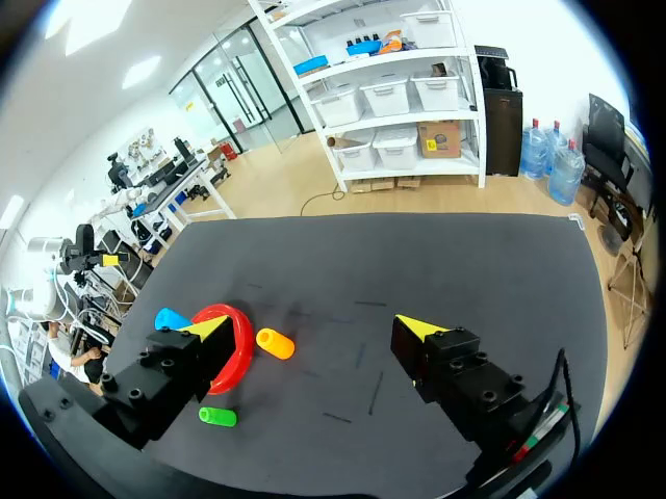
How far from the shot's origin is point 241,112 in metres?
3.591

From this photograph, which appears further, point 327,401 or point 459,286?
point 459,286

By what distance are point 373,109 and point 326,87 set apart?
1.859 ft

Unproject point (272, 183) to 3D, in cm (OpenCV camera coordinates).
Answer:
(-54.9, -67.7, 240.1)

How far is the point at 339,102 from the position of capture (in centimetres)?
114.9

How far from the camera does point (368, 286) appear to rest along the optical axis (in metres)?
0.314

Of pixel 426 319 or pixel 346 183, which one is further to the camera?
pixel 346 183

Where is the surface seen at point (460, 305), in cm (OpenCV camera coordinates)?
(18.2, 8.1, 23.7)

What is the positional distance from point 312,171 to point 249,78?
2600 millimetres

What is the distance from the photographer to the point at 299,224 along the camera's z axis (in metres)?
0.477

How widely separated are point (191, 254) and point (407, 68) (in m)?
1.669

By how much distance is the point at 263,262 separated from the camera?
1.438 feet

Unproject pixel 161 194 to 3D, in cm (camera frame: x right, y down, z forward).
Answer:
(-125.3, -38.1, 138.0)

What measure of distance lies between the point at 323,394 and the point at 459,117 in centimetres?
139.5

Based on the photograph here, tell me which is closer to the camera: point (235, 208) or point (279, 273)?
point (279, 273)

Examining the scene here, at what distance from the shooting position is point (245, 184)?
107.37 inches

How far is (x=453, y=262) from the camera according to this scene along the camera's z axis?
28.1 cm

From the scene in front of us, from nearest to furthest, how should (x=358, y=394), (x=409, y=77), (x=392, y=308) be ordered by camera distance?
(x=358, y=394), (x=392, y=308), (x=409, y=77)

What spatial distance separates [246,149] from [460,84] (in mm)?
4050

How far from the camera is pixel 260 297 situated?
1.239ft

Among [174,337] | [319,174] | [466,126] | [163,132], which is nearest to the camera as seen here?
[174,337]

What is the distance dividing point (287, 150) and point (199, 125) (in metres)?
2.825

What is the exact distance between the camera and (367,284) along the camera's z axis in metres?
0.317
